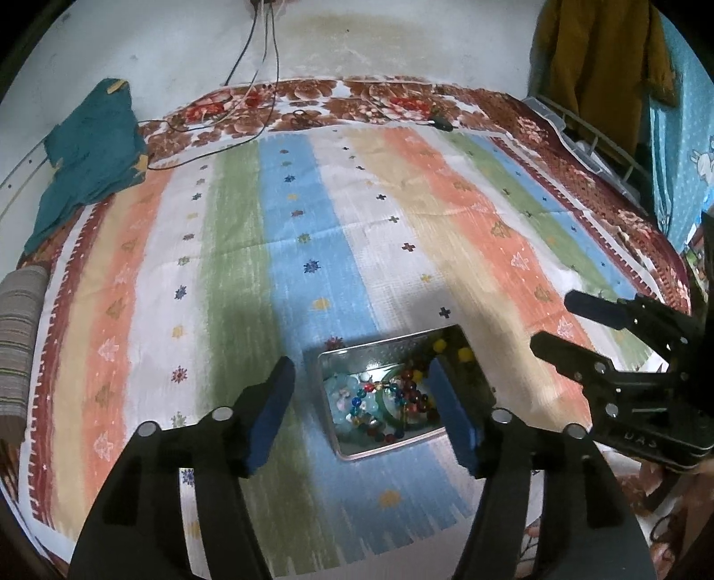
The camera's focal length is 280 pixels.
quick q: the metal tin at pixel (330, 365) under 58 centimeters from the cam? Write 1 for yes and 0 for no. 1
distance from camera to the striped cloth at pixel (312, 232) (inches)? 15.7 inches
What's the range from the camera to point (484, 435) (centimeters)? 7.1 centimeters
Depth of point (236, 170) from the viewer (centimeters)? 49.1 centimeters
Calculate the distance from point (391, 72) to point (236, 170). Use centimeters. 74.7 centimeters
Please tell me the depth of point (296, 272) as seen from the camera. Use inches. 13.9 inches
